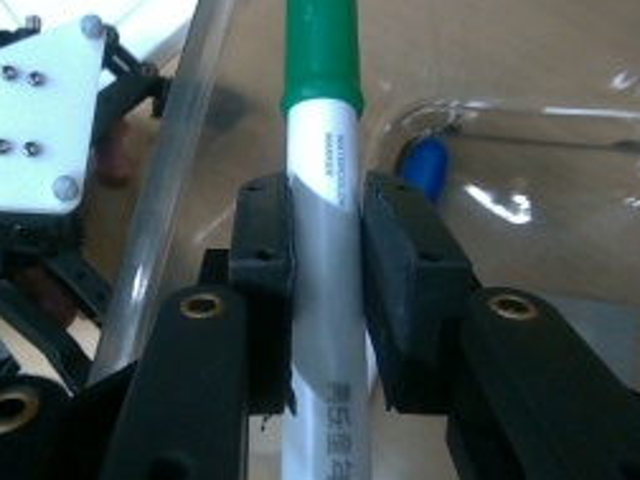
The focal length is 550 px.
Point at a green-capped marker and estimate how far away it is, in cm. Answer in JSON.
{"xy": [318, 85], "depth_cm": 11.3}
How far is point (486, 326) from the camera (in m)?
0.068
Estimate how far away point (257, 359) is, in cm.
7.9
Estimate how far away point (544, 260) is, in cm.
20.6
